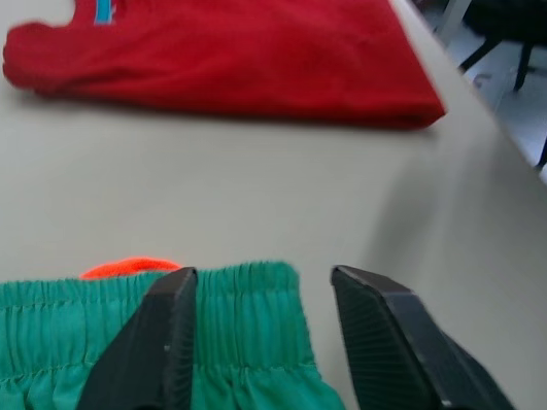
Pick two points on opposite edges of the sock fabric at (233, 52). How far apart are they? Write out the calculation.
Actual size ≈ 24.1 cm
Edges: (7, 36), (419, 66)
Apparent size = √((419 − 7)² + (66 − 36)²) = 413 px
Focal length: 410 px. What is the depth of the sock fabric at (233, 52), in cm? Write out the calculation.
Depth = focal length × actual size / apparent size = 410 × 24.1 / 413 = 23.9 cm
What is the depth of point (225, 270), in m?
0.108
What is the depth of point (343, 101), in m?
0.207
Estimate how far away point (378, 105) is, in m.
0.206
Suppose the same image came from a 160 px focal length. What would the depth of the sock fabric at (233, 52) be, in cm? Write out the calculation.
Depth = focal length × actual size / apparent size = 160 × 24.1 / 413 = 9.3 cm
